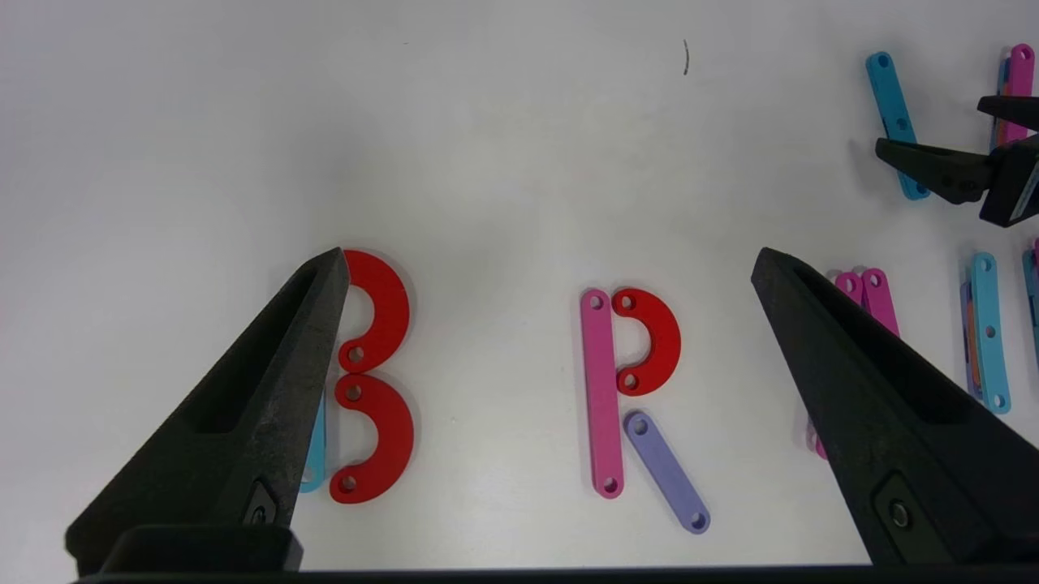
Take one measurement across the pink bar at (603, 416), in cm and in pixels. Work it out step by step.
Real size: about 13.2 cm
Endpoints: (594, 289), (609, 498)
Apparent size = sqrt((609 - 594)^2 + (498 - 289)^2) = 210 px
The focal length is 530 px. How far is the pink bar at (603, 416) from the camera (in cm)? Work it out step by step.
Depth = focal length * real size / apparent size = 530 * 13.2 / 210 = 33.3 cm
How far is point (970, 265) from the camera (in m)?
0.40
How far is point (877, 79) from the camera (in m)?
0.40
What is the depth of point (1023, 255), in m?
0.41
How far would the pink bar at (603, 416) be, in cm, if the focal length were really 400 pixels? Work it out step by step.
Depth = focal length * real size / apparent size = 400 * 13.2 / 210 = 25.1 cm
